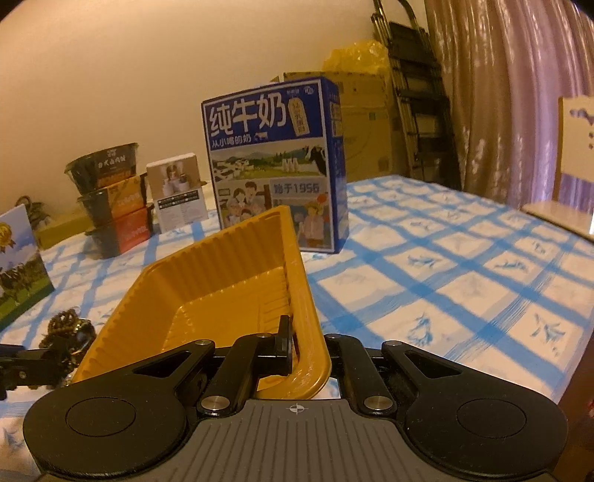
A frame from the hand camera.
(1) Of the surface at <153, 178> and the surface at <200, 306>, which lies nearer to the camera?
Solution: The surface at <200, 306>
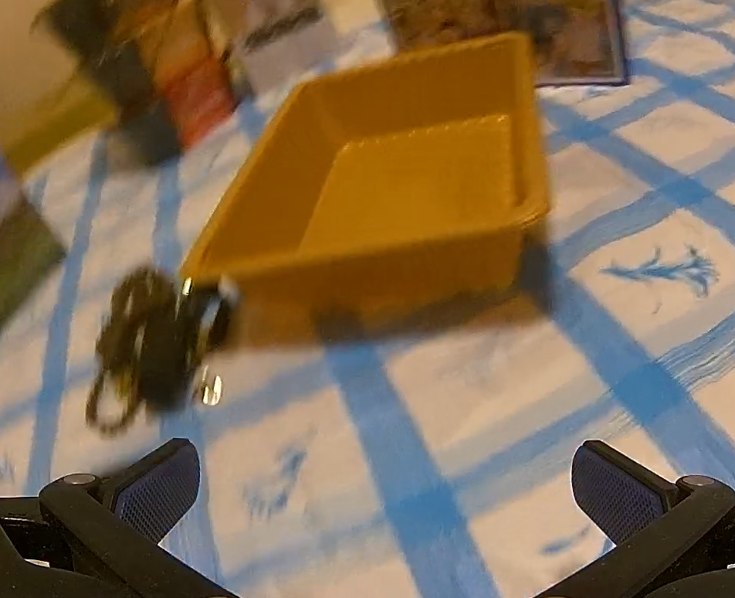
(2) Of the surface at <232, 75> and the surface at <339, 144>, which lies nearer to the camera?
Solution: The surface at <339, 144>
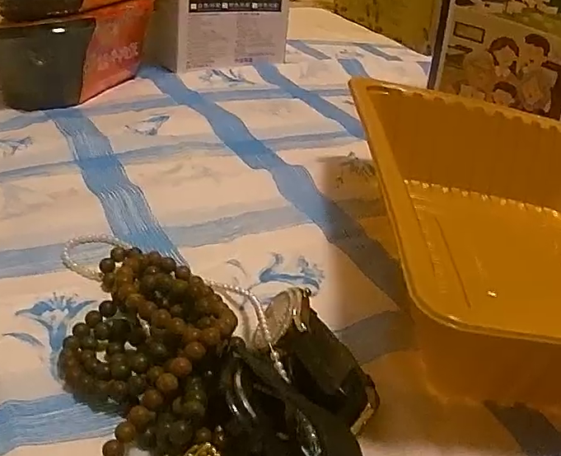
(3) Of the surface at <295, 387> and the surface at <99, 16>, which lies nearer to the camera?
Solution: The surface at <295, 387>
